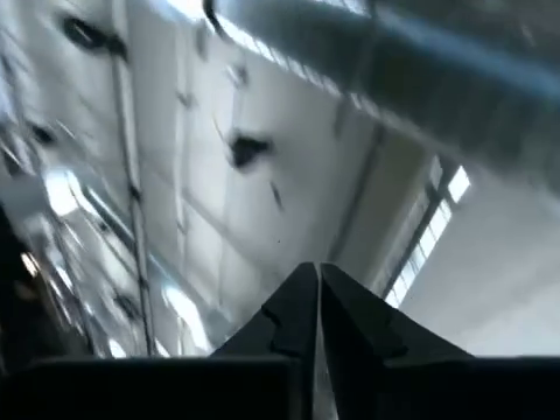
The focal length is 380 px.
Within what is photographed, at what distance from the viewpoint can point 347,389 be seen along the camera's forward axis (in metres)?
0.074

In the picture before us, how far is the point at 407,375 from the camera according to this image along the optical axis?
48 mm

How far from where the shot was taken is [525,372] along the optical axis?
0.034 meters

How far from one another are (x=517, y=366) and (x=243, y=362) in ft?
0.083

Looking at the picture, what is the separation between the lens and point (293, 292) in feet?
0.273

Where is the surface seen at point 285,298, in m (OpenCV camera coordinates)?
(0.001, 0.019, 0.080)

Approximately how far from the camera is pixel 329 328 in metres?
0.086

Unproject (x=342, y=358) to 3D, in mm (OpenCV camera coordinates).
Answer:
(13, 31, 77)

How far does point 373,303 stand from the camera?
76mm

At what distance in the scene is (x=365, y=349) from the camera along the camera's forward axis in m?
0.063

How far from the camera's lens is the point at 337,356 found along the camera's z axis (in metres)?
0.080

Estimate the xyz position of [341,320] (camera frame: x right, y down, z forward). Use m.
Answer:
(0.012, 0.023, 0.077)

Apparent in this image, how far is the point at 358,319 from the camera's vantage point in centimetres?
7.0
